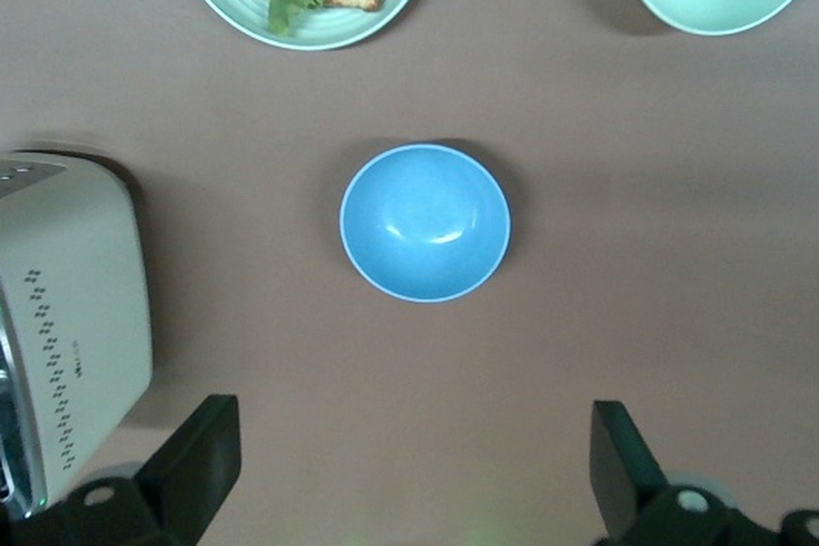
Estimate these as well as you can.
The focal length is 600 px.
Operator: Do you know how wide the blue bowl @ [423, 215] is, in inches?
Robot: 5.4 in
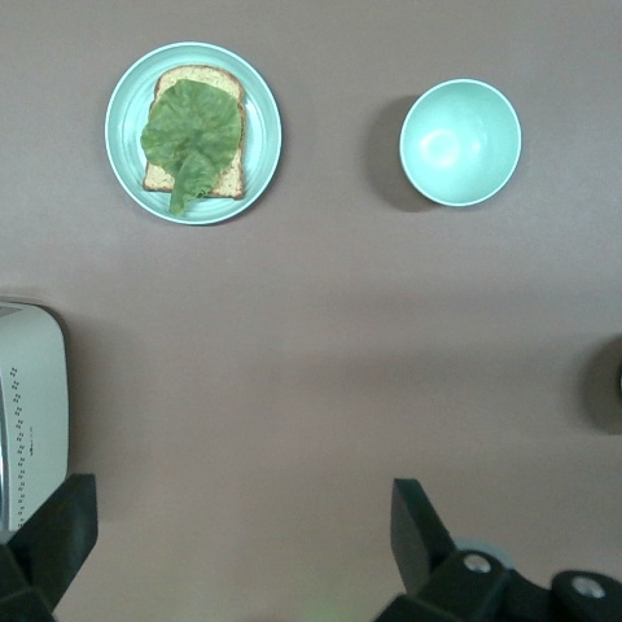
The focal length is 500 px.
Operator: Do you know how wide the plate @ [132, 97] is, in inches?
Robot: 7.9 in
